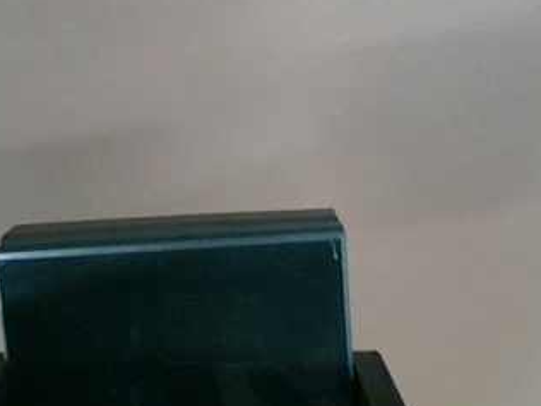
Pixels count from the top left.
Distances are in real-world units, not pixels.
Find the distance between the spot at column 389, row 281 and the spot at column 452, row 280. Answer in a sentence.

The distance of the spot at column 389, row 281 from the spot at column 452, row 280 is about 33 millimetres.

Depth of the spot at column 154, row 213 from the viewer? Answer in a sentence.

The depth of the spot at column 154, row 213 is 307 millimetres.

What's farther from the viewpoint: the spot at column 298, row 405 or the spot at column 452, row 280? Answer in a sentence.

Of the spot at column 298, row 405 and the spot at column 452, row 280, the one sitting further away is the spot at column 452, row 280.

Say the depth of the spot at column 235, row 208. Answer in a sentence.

The range from the camera to the spot at column 235, row 208 is 311 millimetres.

